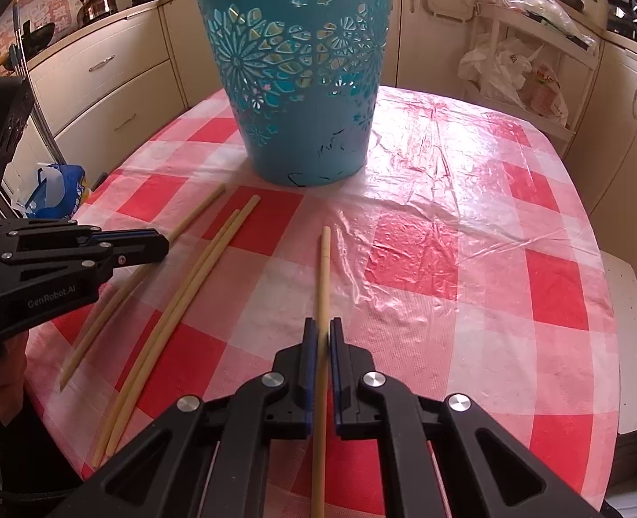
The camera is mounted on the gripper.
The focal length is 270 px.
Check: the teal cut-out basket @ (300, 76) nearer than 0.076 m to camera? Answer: No
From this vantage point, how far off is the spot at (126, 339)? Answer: 0.13 m
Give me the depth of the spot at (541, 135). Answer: 0.24 m
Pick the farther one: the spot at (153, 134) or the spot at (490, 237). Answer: The spot at (153, 134)
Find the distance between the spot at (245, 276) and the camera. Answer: 0.15 m
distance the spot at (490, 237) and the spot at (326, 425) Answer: 0.16 m
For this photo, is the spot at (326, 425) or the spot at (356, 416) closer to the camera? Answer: The spot at (356, 416)
